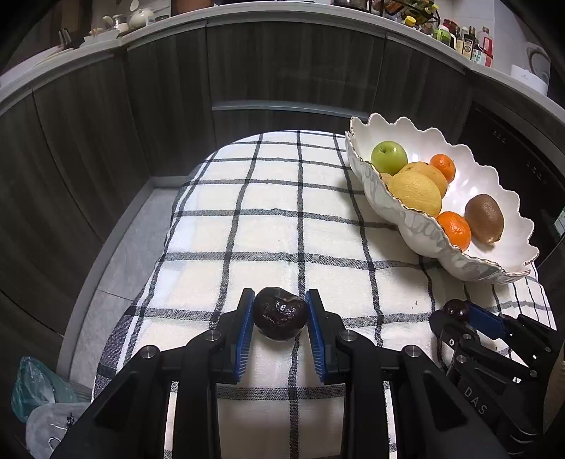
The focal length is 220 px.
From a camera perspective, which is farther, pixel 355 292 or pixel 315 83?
pixel 315 83

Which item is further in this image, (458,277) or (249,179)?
(249,179)

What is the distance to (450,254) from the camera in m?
0.126

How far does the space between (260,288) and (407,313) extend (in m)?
0.121

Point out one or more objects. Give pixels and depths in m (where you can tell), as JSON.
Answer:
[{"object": "checked tablecloth", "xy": [275, 226], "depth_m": 0.201}, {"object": "wrinkled dark round fruit", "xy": [278, 316], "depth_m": 0.104}, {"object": "pale countertop", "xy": [189, 17]}, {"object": "scalloped white bowl", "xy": [417, 230], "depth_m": 0.137}]

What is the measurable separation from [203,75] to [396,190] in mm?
768

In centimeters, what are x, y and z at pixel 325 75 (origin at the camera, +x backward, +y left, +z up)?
(-56.5, -15.2, 55.6)

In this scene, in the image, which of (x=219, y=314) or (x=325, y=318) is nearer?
(x=325, y=318)

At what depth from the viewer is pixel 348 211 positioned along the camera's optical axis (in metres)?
0.220

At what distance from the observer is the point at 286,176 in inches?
10.04

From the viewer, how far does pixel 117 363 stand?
0.106m

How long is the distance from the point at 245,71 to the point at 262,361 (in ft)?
2.628

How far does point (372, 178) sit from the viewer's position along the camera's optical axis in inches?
6.20

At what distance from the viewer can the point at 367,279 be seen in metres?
0.168

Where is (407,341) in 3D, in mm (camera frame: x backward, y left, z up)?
(-131, -97, -77)

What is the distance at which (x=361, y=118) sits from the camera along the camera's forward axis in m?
0.666

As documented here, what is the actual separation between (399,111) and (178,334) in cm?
89.6

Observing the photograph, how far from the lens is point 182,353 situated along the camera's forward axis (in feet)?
0.236
